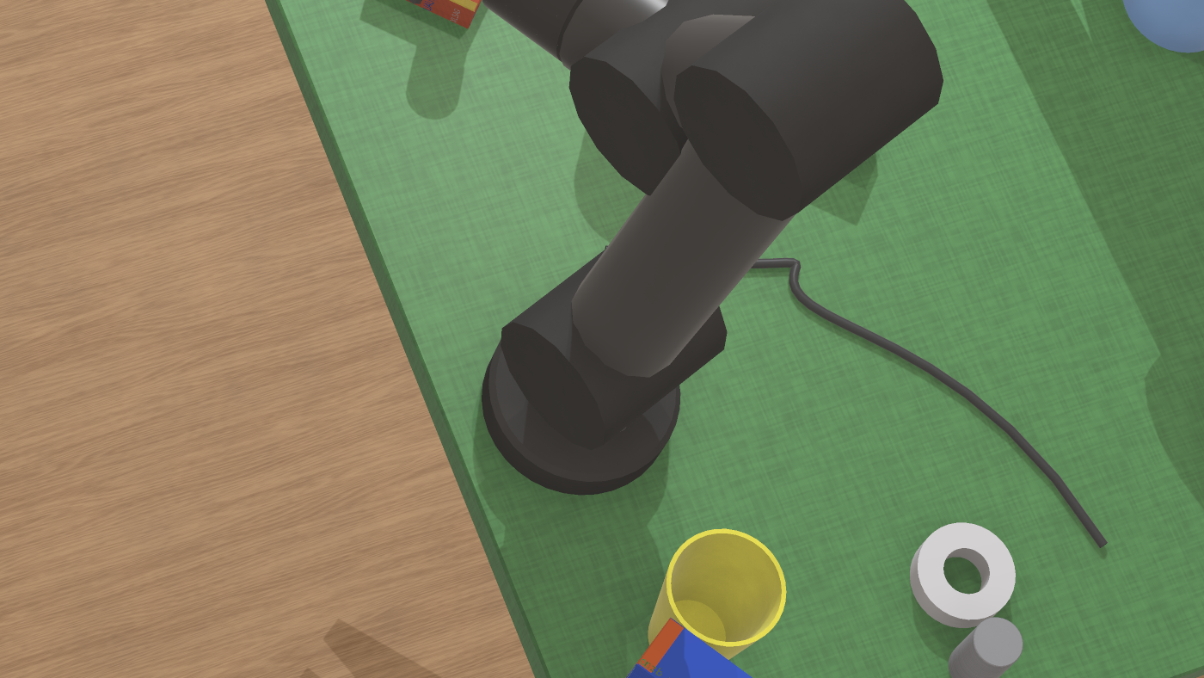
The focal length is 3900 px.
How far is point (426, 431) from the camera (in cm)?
353.6
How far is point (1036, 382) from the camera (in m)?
2.673
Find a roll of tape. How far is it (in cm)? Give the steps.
Pixel: (977, 552)
Edges: (926, 611), (998, 538)
Apparent span = sqrt((998 - 926)^2 + (611 - 538)^2) = 103 px
Real span: about 7.1 cm
Distance = focal length * real span / apparent span = 3900 * 7.1 / 103 = 268.8 cm
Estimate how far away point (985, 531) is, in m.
2.604
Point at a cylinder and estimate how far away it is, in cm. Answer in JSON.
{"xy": [986, 650], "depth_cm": 253.0}
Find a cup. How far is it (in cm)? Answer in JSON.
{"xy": [721, 591], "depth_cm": 253.7}
